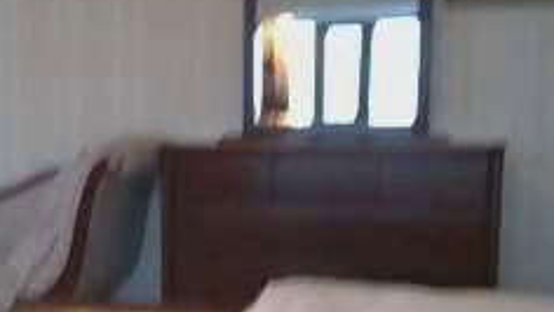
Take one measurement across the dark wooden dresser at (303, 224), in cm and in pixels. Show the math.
Physical size ~ 108.1 cm
Edge pixels: (163, 224), (498, 224)
Size in the image = 498 - 163 = 335 px
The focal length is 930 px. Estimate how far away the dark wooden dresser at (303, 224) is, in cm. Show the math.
Depth = focal length * physical size / size in the image = 930 * 108.1 / 335 = 300.1 cm
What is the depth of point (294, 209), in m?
3.03
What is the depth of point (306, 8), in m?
3.32
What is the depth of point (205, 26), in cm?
342.0
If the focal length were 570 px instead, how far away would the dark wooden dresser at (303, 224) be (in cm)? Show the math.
Depth = focal length * physical size / size in the image = 570 * 108.1 / 335 = 183.9 cm
